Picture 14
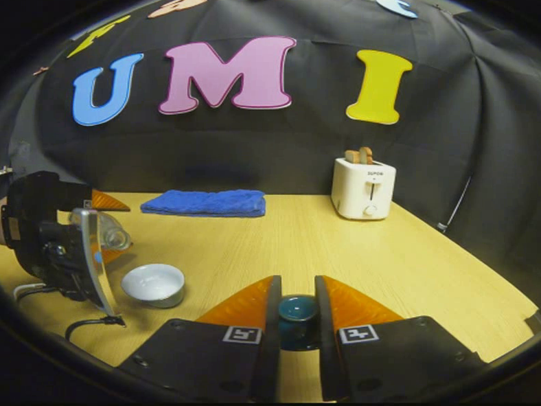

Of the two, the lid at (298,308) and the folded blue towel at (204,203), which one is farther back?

folded blue towel

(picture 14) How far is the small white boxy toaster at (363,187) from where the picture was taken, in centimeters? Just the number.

48.6

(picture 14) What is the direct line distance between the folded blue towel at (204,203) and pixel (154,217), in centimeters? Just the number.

16.0

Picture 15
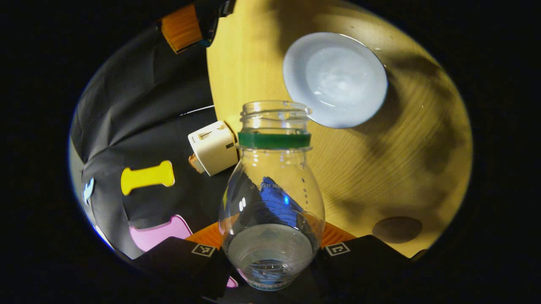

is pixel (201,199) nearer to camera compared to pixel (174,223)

no

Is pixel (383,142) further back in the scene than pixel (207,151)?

no

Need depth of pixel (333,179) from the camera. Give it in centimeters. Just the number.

19.5

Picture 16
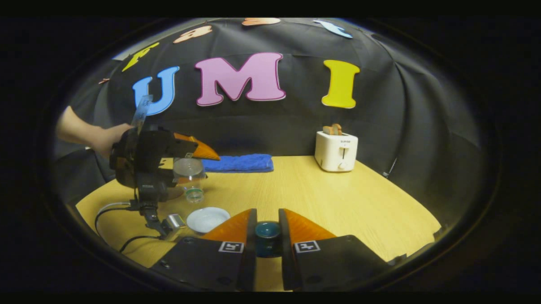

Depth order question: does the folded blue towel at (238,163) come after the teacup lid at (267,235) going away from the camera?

yes

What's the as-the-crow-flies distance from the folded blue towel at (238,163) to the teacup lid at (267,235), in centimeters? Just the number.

53.1

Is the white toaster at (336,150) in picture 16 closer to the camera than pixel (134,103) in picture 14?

yes

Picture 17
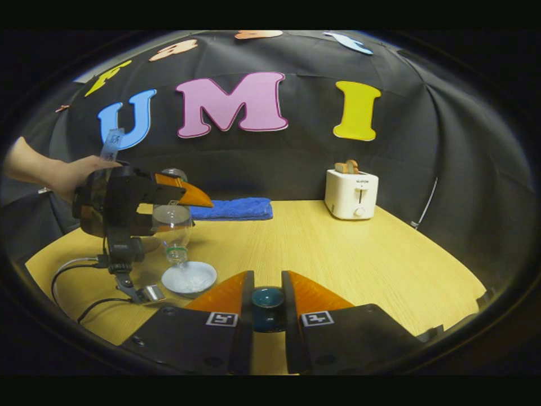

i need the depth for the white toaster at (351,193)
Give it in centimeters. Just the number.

48.6

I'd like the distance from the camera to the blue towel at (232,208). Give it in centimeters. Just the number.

62.2

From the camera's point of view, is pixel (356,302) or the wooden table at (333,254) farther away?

wooden table at (333,254)

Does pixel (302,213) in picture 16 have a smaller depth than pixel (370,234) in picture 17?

yes

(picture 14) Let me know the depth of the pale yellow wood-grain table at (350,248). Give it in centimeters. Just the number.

39.5

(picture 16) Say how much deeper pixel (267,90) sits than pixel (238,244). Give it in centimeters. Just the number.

50.2

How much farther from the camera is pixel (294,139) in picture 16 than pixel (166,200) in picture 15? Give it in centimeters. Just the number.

29.7

